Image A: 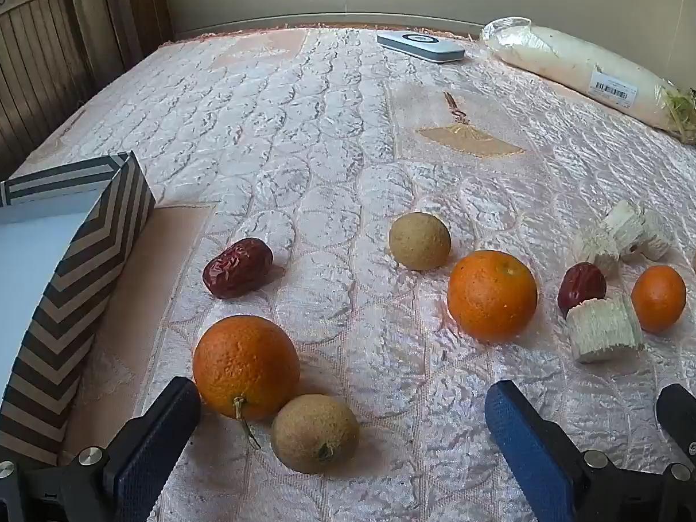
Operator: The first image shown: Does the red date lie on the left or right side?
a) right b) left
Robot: b)
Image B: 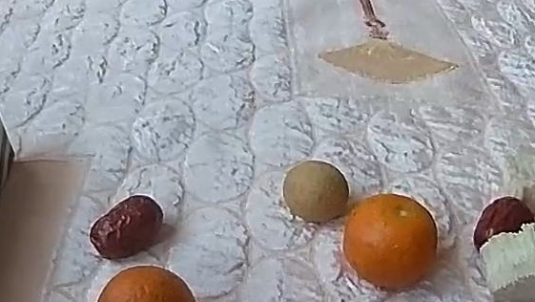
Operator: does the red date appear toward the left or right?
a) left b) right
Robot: a)
